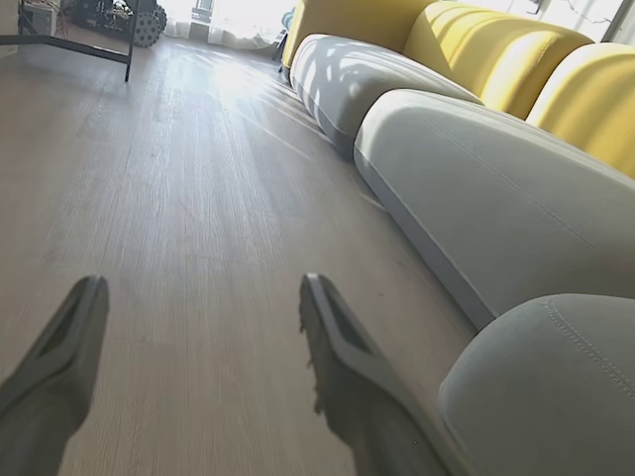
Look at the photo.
How far back from the lens is pixel x=581, y=51? Roughly is fine.

Approx. 1.9 m.

Estimate how far pixel x=581, y=51 lies from pixel x=450, y=356 in the physical scene. Roughly is fine.

Approx. 1.3 m.

Can you tell how far pixel x=294, y=18 is from the camera? Roughly is fine.

Approx. 2.9 m.

Estimate how far from the lens pixel x=450, y=356 is. Roughly is fine.

Approx. 1.1 m.

